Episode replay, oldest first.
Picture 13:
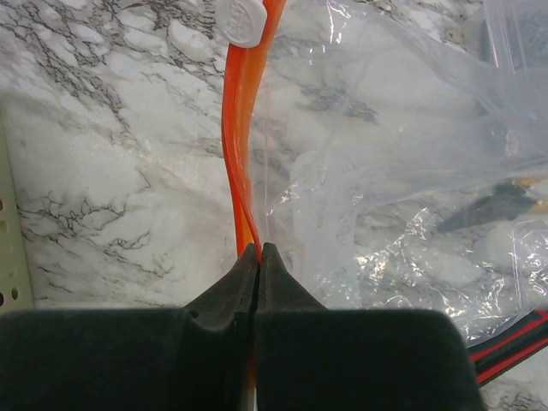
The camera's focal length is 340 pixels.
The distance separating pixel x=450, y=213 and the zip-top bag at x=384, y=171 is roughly 7.2cm.
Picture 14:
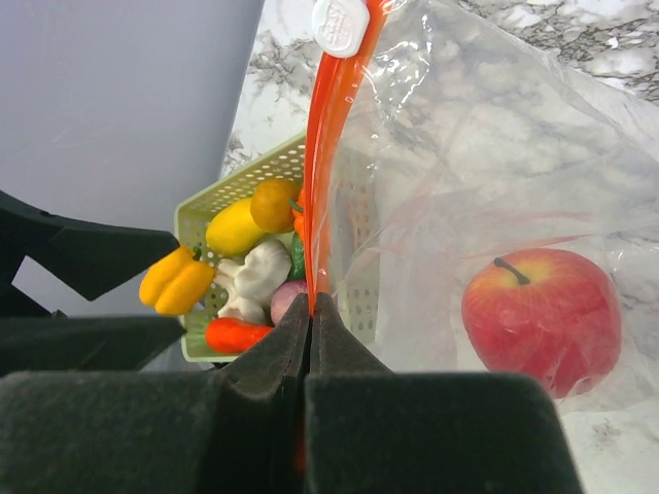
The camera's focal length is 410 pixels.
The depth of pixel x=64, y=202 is 54.9cm.
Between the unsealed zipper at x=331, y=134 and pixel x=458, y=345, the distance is 28.2cm.
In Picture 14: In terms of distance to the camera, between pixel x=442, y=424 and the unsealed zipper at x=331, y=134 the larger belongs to the unsealed zipper at x=331, y=134.
